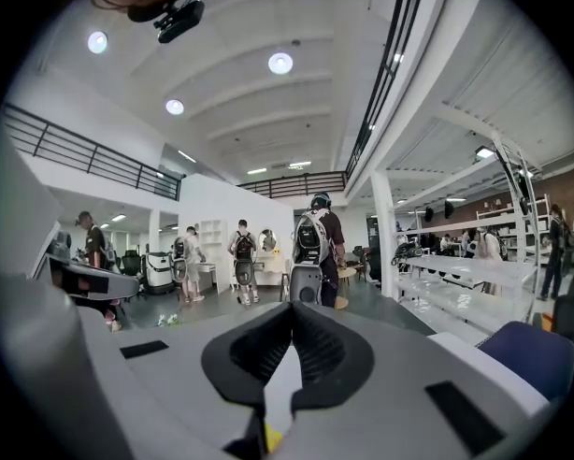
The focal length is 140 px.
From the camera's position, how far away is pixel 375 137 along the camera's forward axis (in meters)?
1.958

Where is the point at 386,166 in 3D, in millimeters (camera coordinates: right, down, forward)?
(1985, -1274, 2338)

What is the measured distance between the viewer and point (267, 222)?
397.7 cm

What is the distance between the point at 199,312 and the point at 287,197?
4848 mm

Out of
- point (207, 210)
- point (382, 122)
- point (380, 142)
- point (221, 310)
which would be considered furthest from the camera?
point (207, 210)

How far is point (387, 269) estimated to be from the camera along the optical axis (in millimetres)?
2225

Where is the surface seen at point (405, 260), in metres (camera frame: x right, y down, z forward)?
(1.945, 0.503, 1.888)

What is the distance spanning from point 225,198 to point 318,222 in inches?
148.39

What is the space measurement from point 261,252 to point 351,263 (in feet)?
8.120

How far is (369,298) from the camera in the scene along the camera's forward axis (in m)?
2.423

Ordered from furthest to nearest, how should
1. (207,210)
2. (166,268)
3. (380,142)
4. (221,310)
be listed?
1. (207,210)
2. (166,268)
3. (221,310)
4. (380,142)

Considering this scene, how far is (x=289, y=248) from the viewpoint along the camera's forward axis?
374.1 cm

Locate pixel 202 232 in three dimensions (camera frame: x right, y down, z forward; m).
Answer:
(-2.640, 0.071, 4.074)

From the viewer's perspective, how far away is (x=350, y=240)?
5388 millimetres

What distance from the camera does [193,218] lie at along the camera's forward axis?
4.264 metres

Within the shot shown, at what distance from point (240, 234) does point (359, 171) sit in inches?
127.31

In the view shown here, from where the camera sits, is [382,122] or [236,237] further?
[236,237]

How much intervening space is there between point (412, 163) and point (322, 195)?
113.98 inches

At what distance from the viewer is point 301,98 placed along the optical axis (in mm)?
3655

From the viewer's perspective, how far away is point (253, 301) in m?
2.865

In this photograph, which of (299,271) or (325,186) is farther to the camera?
(325,186)

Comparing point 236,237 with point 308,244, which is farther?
point 236,237

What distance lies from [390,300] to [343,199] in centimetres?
401.0
